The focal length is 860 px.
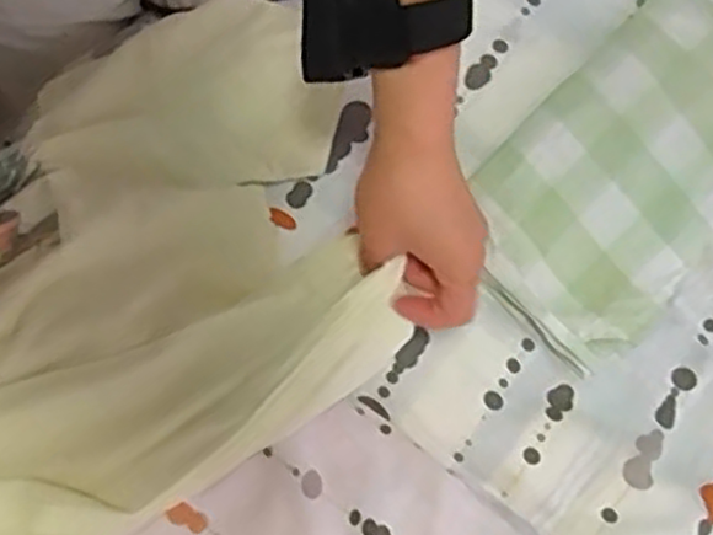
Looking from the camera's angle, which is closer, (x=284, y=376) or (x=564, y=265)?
(x=284, y=376)

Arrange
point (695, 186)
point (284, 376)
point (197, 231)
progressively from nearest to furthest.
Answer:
point (284, 376)
point (197, 231)
point (695, 186)

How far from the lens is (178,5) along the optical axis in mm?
603

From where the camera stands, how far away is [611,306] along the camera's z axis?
0.548 m

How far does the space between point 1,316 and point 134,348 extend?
0.272 ft

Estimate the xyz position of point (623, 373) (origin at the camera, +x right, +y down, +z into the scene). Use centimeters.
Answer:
(16.8, 6.7, 56.7)

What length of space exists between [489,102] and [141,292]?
0.272 metres

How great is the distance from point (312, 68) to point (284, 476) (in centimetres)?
22.1

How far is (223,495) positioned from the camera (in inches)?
18.54

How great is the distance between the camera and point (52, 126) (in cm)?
54.1

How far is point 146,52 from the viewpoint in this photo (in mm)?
578

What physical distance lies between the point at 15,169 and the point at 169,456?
201mm

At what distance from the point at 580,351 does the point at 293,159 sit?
216 millimetres

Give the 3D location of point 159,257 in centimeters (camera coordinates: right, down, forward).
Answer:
(-11.7, -0.6, 49.6)

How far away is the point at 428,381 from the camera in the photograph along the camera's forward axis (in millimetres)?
543

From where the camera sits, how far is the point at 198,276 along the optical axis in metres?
0.494

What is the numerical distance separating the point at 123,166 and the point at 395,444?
9.47 inches

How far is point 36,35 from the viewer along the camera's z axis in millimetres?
588

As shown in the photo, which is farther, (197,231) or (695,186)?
(695,186)

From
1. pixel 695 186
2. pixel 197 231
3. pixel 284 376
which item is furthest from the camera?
pixel 695 186

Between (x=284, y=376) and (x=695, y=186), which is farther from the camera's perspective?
(x=695, y=186)

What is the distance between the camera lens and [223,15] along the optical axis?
59.0 cm

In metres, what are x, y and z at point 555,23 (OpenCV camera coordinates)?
(0.135, -0.169, 0.607)
